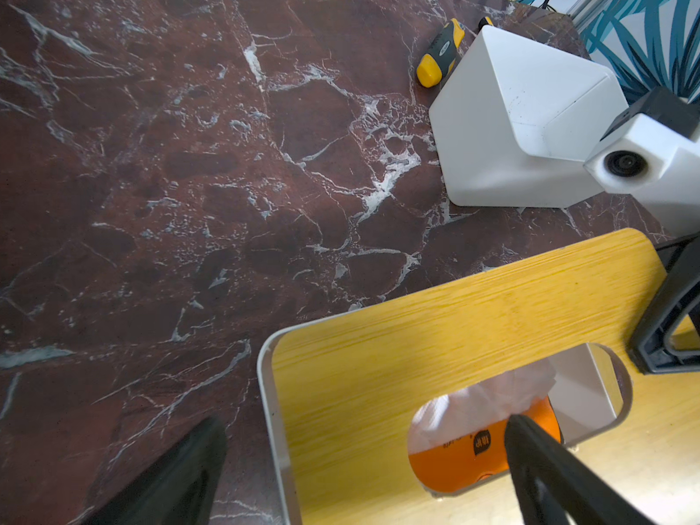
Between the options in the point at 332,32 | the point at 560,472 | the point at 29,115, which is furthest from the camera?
the point at 332,32

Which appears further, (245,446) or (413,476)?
(245,446)

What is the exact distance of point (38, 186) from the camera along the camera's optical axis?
0.657 ft

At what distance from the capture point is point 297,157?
0.27 m

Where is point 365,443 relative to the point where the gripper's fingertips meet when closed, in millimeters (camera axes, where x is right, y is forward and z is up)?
(2, 28, -21)

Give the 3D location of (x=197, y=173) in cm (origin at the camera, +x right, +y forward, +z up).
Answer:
(-11.8, 23.6, 6.5)

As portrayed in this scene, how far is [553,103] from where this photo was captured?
0.37m

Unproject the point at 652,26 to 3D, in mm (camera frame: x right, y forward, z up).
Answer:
(558, 511, 407)

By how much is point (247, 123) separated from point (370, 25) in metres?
0.21

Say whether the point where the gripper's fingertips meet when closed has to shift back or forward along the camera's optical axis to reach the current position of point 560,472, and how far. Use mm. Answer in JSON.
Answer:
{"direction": "back", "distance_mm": 28}

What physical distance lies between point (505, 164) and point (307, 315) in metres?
0.20

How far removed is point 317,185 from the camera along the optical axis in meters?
0.27

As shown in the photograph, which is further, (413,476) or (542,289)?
(542,289)

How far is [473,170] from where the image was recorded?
0.28 m

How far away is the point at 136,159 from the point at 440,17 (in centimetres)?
42.1

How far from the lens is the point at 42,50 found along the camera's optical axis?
223mm

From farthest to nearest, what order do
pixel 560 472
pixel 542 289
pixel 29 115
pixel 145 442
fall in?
pixel 29 115
pixel 145 442
pixel 542 289
pixel 560 472

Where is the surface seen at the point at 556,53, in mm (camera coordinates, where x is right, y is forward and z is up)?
(218, 297, 206)

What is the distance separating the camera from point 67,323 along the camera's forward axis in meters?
0.19

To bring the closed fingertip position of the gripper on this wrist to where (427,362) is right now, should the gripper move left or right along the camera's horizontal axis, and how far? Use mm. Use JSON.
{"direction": "right", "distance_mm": 30}

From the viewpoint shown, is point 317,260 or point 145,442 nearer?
point 145,442

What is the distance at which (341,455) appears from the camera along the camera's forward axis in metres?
0.12

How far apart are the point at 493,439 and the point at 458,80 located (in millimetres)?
297

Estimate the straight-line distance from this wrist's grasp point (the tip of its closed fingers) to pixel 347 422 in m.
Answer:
0.03

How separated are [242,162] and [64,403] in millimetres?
185

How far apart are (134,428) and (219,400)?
0.05m

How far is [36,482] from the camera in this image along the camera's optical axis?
0.539ft
